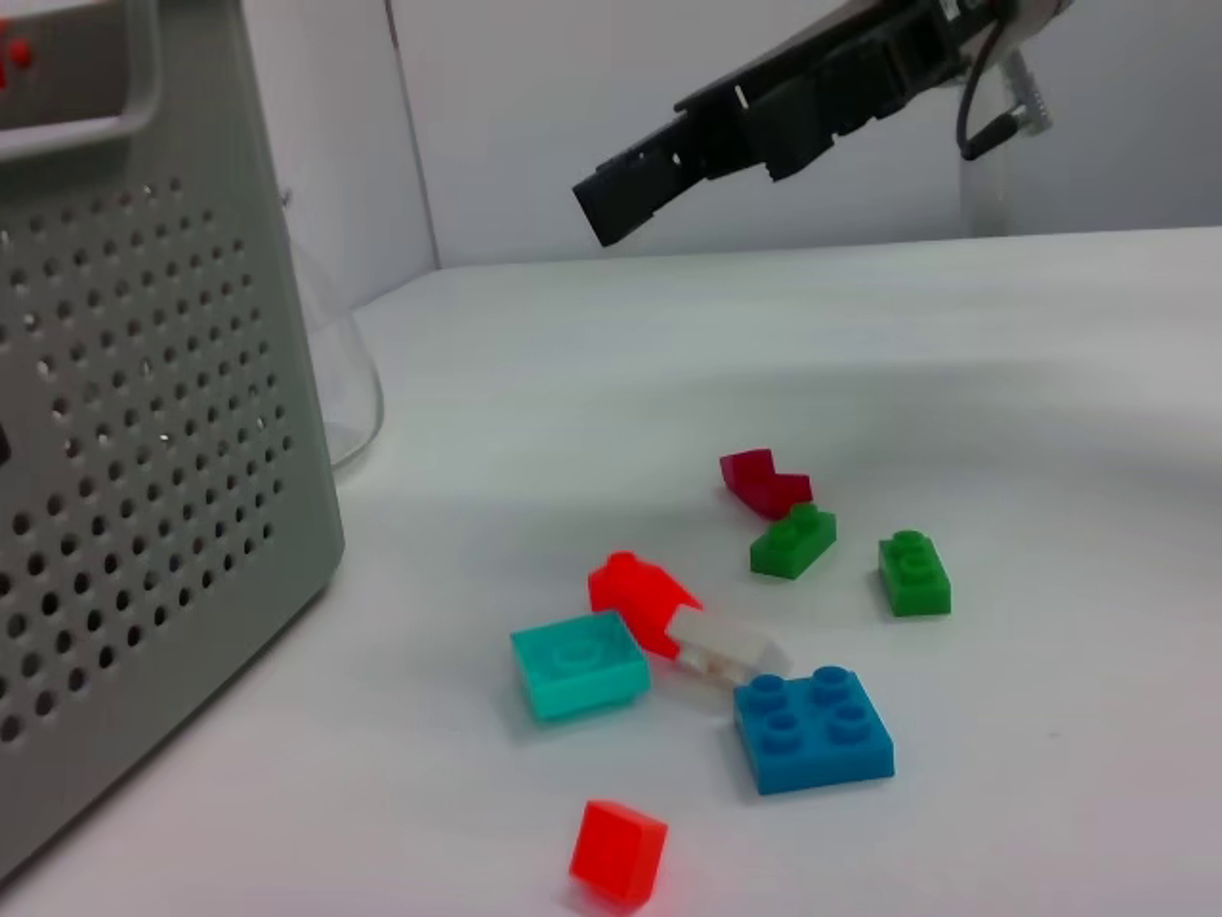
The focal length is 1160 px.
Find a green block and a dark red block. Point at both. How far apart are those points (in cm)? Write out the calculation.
Green block: at (795, 543), depth ≈ 36.5 cm
Dark red block: at (749, 472), depth ≈ 42.3 cm
Difference across the image ≈ 2.3 cm
Depth difference = 42.3 − 36.5 = 5.8 cm
Total distance = √(difference across the image² + depth difference²) = √(2.3² + 5.8²) = 6.2 cm
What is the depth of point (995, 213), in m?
0.801
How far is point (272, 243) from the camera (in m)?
0.351
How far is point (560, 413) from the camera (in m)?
0.544
